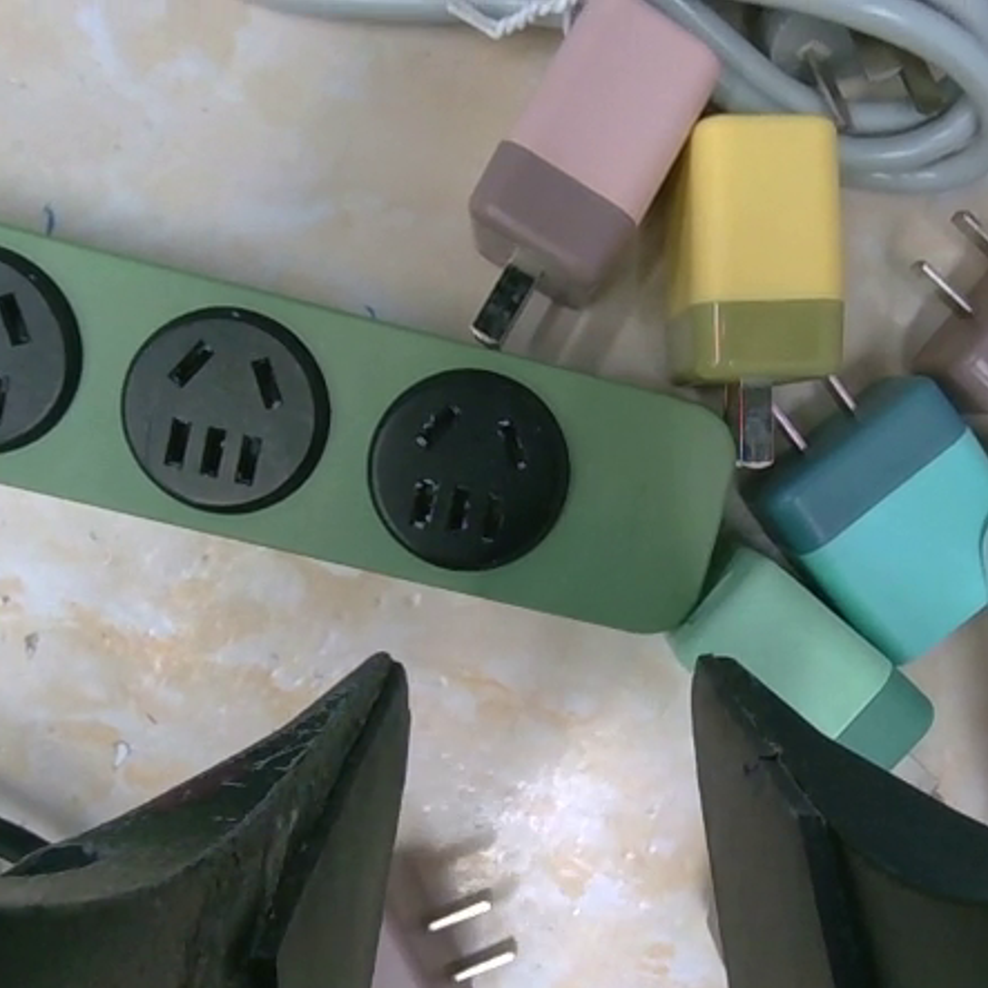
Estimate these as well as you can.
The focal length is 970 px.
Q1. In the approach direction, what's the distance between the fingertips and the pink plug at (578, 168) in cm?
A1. 7.0 cm

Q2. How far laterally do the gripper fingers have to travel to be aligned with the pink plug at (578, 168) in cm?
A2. 0.3 cm to the right

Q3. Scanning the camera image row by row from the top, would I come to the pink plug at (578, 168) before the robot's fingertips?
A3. yes

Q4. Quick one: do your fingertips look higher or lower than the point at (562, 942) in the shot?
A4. higher

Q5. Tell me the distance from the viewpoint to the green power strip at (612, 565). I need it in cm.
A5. 18.3 cm

